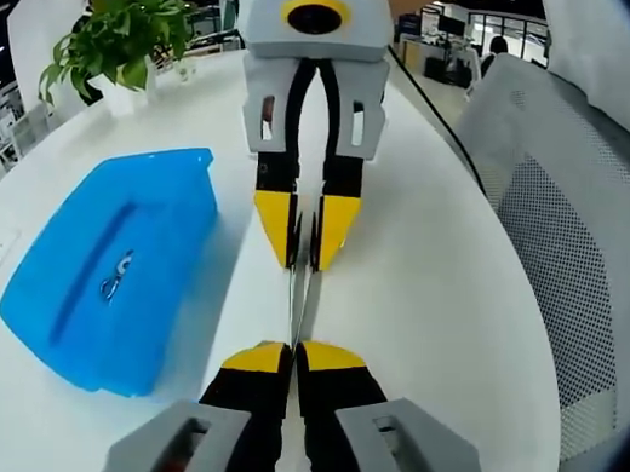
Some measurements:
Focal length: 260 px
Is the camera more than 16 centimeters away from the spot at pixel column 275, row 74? no
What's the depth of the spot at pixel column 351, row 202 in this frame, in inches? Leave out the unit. 5.4
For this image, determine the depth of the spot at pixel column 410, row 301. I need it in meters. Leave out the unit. 0.143
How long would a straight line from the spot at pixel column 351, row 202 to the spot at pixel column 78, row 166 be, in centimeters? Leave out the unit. 44.1
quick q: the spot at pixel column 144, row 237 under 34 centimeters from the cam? yes
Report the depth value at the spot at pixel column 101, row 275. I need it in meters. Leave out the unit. 0.142
